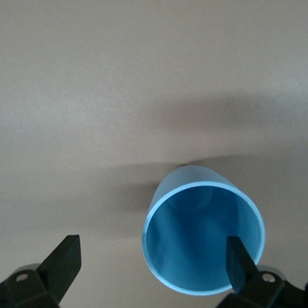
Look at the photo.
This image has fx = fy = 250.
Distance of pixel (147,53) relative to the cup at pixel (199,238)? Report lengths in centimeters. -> 17.5 cm
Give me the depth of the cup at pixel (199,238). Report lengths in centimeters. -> 21.5 cm
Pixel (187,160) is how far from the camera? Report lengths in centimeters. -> 24.9 cm
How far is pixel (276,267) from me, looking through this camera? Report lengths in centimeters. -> 26.5 cm
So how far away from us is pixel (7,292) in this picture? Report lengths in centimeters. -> 10.2 cm
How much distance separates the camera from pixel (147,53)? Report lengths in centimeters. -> 23.3 cm
